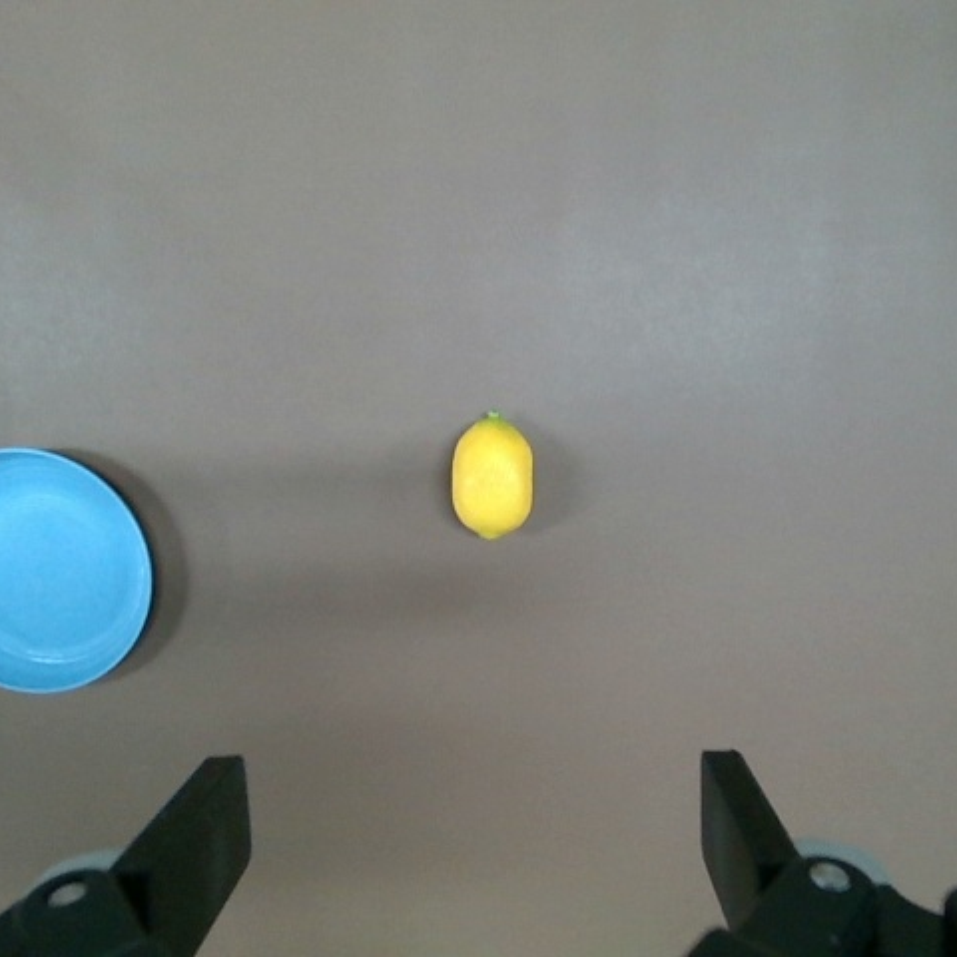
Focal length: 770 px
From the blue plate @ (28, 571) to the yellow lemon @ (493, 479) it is 0.39 m.
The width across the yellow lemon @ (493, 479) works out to 0.06 m.
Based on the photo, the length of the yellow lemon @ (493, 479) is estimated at 0.09 m.
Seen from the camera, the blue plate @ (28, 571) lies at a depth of 0.62 m.
